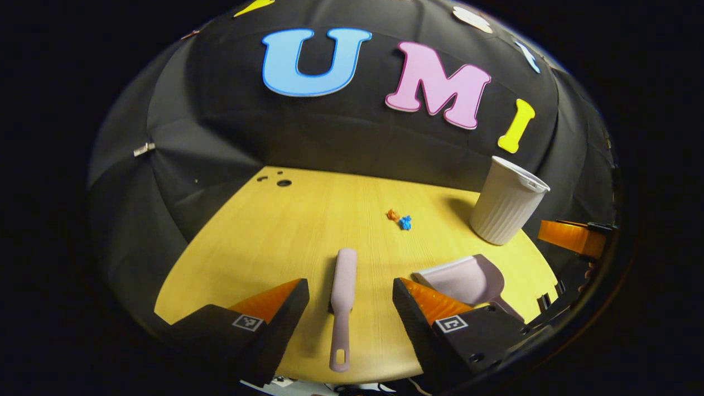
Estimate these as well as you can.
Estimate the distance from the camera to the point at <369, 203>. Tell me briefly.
About 55.5 centimeters.
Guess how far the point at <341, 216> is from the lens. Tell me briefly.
Depth: 48.6 centimeters.
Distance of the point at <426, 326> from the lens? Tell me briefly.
Maybe 6.5 centimeters.
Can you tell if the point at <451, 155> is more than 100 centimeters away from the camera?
no
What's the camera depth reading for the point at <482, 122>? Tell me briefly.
44.6 centimeters or so.
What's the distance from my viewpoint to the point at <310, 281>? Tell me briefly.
That's 29.0 centimeters.
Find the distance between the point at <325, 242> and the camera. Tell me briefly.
The depth is 39.2 centimeters.
